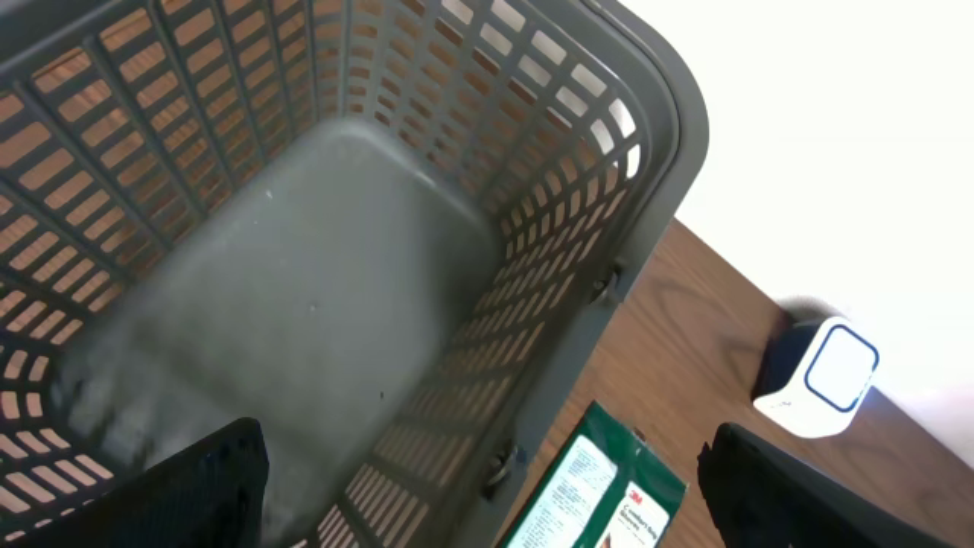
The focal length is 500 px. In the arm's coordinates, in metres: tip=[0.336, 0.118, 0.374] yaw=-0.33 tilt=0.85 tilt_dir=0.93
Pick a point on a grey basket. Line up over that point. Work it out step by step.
Grey basket: at (381, 303)
Where the gripper would land: (346, 447)
Gap right in the image: about 0.019 m
Gap up in the image: about 0.132 m
Image right, in the arm's axes = (cos(yaw), sin(yaw)) = (cos(-0.33), sin(-0.33)) = (0.946, -0.324)
Image up, in the arm's axes = (-sin(yaw), cos(yaw)) = (0.324, 0.946)
Move = gap right * image right + gap up * image up = 0.019 * (0.946, -0.324) + 0.132 * (0.324, 0.946) = (0.061, 0.119) m
Goal = tip + move = (0.336, 0.118) + (0.061, 0.119) = (0.397, 0.237) m
Distance to move = sqrt(0.061^2 + 0.119^2) = 0.134 m
Lined up before moving (within 0.02 m)? 0.134 >= 0.02, so no
